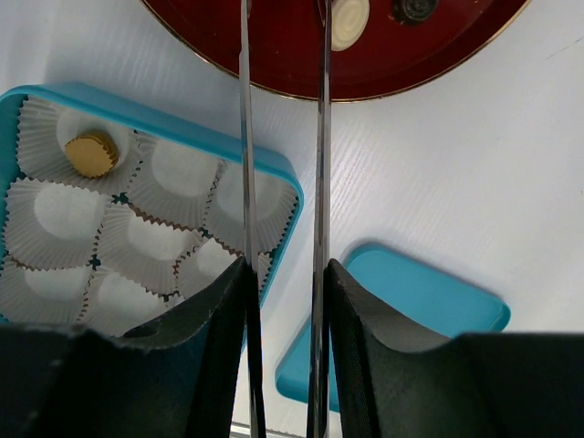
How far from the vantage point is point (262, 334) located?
338 millimetres

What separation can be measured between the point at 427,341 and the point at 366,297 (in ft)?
0.11

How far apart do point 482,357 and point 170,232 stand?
27.5 centimetres

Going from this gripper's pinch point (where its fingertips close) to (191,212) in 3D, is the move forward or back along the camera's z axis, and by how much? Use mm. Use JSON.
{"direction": "forward", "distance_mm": 116}

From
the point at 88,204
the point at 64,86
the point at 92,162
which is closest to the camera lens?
the point at 64,86

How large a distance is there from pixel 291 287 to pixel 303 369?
9.8cm

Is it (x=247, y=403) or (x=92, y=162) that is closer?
(x=92, y=162)

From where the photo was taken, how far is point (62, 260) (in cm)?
26.0

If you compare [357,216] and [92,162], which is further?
[357,216]

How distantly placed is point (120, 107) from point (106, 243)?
10.1 centimetres

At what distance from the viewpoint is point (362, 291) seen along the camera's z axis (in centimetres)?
10.6

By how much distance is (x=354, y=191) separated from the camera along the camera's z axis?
28.9cm

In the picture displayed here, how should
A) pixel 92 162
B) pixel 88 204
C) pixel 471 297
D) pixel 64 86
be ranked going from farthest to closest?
pixel 471 297 > pixel 88 204 > pixel 92 162 > pixel 64 86

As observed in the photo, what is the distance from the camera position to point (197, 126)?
24.9cm

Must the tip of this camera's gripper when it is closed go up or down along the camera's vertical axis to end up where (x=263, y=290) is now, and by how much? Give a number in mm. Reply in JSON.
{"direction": "down", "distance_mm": 38}

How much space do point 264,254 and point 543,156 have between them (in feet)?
0.80

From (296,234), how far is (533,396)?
0.885 feet

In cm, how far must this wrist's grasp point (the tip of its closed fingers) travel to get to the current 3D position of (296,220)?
8.7

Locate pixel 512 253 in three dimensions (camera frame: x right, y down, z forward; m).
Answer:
(0.204, 0.032, 0.331)

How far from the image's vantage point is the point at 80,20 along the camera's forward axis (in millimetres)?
223

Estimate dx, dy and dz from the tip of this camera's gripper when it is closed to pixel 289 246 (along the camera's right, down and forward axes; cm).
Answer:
(0.0, 0.6, 15.4)

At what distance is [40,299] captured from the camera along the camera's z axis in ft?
0.93

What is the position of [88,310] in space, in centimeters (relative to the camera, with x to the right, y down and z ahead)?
(-15.7, 7.1, 27.1)

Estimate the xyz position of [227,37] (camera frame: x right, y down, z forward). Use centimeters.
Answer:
(-4.3, -11.8, 23.1)

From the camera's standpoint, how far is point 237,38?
0.759 ft

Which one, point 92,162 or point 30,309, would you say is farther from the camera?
point 30,309

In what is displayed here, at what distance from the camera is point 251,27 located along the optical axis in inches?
9.13
